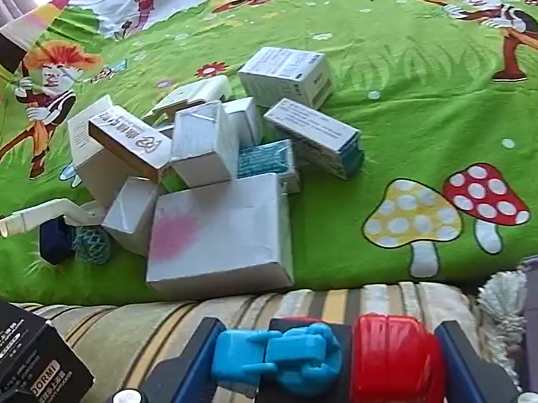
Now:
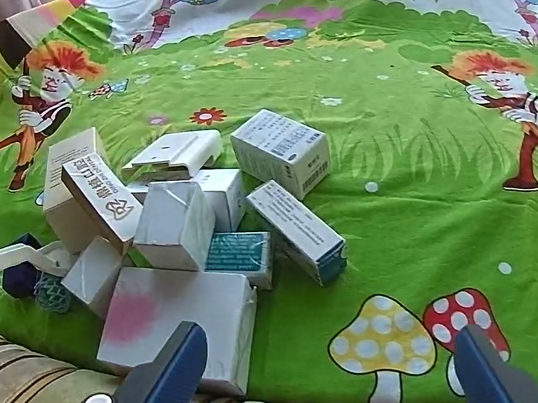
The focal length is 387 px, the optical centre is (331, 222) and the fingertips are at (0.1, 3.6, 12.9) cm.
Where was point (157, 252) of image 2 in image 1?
[193, 167]
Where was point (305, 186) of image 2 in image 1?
[315, 102]
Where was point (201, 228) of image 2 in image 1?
[229, 143]
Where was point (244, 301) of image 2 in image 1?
[278, 195]
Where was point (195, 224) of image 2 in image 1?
[224, 139]
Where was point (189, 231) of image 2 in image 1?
[220, 143]
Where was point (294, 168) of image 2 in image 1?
[302, 85]
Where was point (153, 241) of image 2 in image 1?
[189, 155]
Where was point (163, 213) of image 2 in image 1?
[194, 132]
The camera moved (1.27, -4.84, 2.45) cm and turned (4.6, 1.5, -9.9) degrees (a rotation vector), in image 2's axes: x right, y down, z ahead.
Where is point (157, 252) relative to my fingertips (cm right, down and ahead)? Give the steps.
Same point in image 1: (193, 167)
Lens distortion: too large to triangulate
Depth: about 20.3 cm
Right of the camera: about -9.9 cm
Down from the camera: about 1.7 cm
Offset = (right, down, depth) - fingertips = (-9.9, 1.7, 20.3) - (0.1, 3.6, 12.9) = (-10.0, -1.9, 7.4) cm
Would the fingertips close on that exact spot? no
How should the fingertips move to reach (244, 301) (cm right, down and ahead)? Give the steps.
Same point in image 1: (278, 195)
Lens distortion: small
Corrected for the turn = (278, 195) rotated by (-4.6, -1.5, 9.9) degrees = (271, 216)
Disparity in y = 216 - 301 = -85 px
Pixels from centre = 216 - 222 = -6 px
Depth = (focal length * move down - pixels from centre * move ahead) / disparity = (387 * (-4.84) - (-6) * 2.45) / (-85) = (-1873.08 - (-14.7)) / (-85) = -1858.38 / (-85) = 21.9 cm
Right of the camera: about -5.1 cm
Down from the camera: about 4.7 cm
Offset = (right, down, depth) - fingertips = (-5.1, 4.7, 21.9) - (0.1, 3.6, 12.9) = (-5.2, 1.1, 9.0) cm
Would the fingertips close on that exact spot? no
